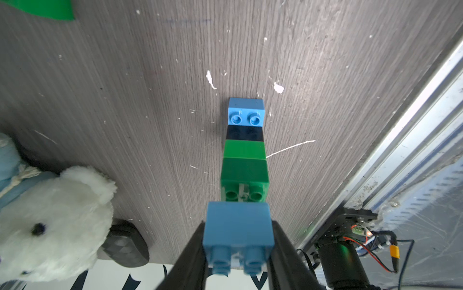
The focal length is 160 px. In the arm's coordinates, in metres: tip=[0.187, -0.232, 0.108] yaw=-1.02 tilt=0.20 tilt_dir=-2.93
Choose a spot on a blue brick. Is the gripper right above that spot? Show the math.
Blue brick: pixel (237, 236)
Where the gripper would land: (235, 231)
Offset right in the image: about 0.002 m
Offset up in the image: about 0.022 m (measured parallel to the ground, though from here the point appears below the landing spot)
Image right, in the arm's axes = (cos(yaw), sin(yaw)) = (cos(-1.02), sin(-1.02)) = (0.523, -0.852)
Image up, in the arm's axes = (-sin(yaw), cos(yaw)) = (0.852, 0.523)
Move = offset right * image right + offset up * image up = 0.002 * (0.523, -0.852) + 0.022 * (0.852, 0.523) = (0.020, 0.010) m
Goal = tip + move = (0.187, -0.232) + (0.020, 0.010) = (0.207, -0.222) m
Length of the move = sqrt(0.020^2 + 0.010^2) = 0.022 m
Lined up (within 0.02 m)? 0.022 >= 0.02, so no
